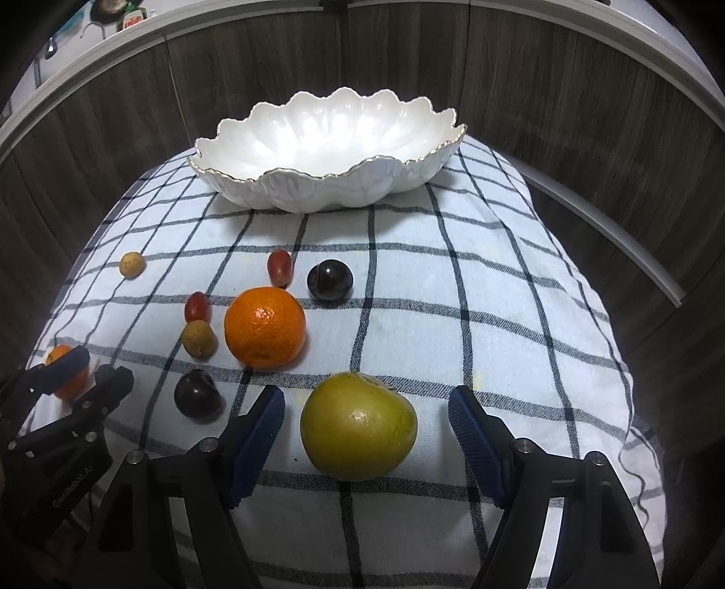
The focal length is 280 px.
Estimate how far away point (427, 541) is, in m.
0.10
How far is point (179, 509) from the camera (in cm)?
9.8
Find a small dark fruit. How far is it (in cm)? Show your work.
Pixel: (331, 279)
Endpoints: (307, 280), (352, 280)
Apparent size = 352 - 307 = 45 px
Actual size ≈ 2.8 cm
Depth = focal length * actual size / apparent size = 280 * 2.8 / 45 = 17.4 cm
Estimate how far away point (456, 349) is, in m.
0.16
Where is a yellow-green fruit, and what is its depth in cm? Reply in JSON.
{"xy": [358, 428], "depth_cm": 8.9}
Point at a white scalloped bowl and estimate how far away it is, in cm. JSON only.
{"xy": [311, 154], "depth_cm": 30.9}
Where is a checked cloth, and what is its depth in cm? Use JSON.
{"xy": [466, 291], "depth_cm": 18.0}
